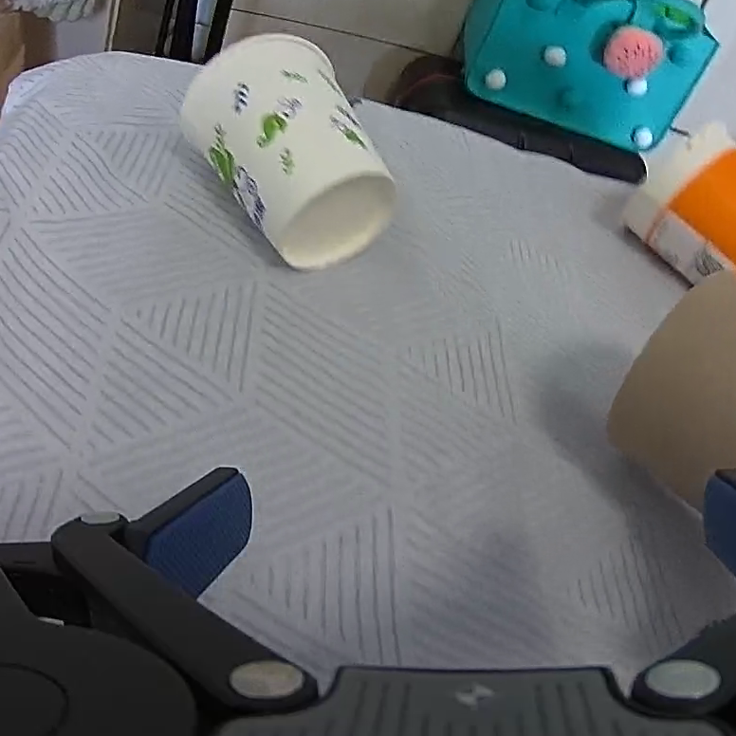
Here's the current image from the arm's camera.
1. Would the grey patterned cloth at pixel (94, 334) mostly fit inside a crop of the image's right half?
no
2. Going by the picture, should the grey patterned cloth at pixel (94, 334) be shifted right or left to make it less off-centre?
right
